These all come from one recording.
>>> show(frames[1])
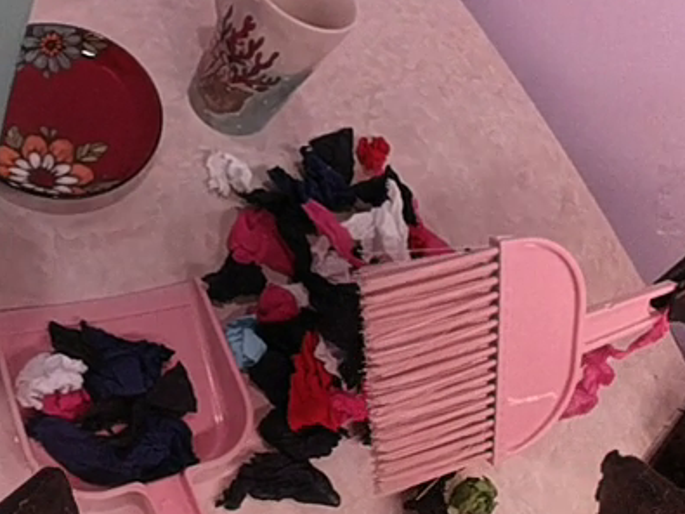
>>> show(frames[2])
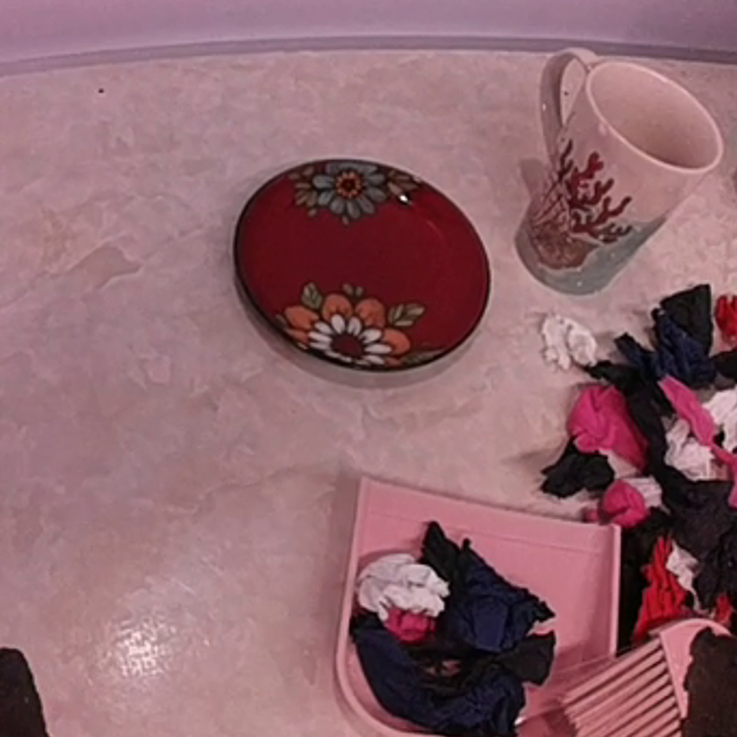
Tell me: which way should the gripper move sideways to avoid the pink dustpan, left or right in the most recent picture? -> Left
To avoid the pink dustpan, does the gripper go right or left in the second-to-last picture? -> Right
